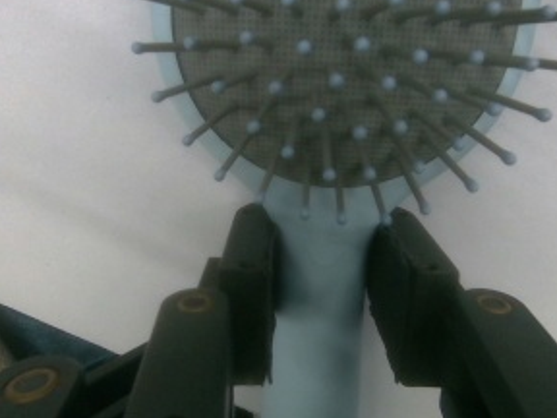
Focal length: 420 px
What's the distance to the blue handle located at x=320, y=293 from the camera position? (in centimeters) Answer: 9.0 centimeters or so.
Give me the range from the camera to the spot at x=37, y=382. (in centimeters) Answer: Maybe 5.6 centimeters.
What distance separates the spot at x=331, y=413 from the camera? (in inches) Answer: I'd say 3.7 inches.
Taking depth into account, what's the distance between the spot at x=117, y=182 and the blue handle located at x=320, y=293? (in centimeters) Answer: Straight line: 6.2 centimeters.
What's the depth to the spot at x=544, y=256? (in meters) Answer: Approximately 0.121 meters.
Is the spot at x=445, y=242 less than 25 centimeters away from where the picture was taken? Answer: Yes
